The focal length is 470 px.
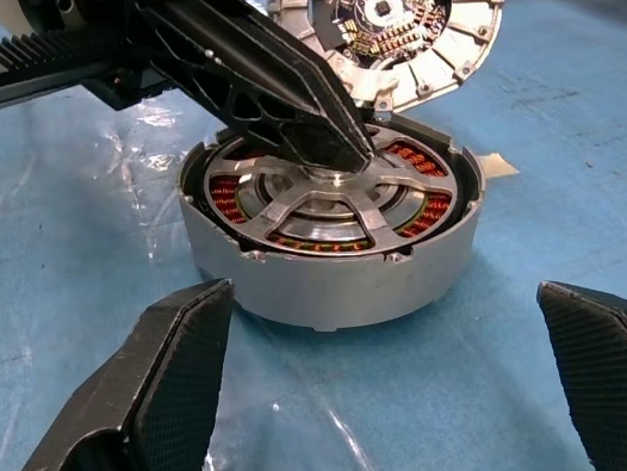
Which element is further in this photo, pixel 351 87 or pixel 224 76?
pixel 351 87

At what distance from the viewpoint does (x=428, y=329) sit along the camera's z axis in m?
0.146

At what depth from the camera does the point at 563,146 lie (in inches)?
9.37

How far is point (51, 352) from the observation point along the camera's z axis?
143mm

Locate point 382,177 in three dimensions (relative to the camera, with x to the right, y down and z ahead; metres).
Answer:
(0.022, -0.018, 0.148)

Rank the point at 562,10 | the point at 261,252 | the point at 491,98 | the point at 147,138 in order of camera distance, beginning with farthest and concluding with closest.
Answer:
the point at 562,10
the point at 491,98
the point at 147,138
the point at 261,252

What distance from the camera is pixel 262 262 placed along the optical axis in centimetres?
11.8

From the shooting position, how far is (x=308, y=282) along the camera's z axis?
0.385ft

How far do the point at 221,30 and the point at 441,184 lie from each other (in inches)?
3.10

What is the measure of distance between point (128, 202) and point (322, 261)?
0.121m

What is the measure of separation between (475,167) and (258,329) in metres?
0.087

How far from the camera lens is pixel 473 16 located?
181 millimetres

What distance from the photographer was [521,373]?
13.3cm

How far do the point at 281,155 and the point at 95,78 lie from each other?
5.6 cm

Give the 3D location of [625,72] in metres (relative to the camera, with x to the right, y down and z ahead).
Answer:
(0.223, -0.117, 0.325)

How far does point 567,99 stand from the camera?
28.6cm

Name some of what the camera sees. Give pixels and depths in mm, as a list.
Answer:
- silvery spoked rotor (334,200): 141 mm

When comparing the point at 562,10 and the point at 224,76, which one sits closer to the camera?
the point at 224,76
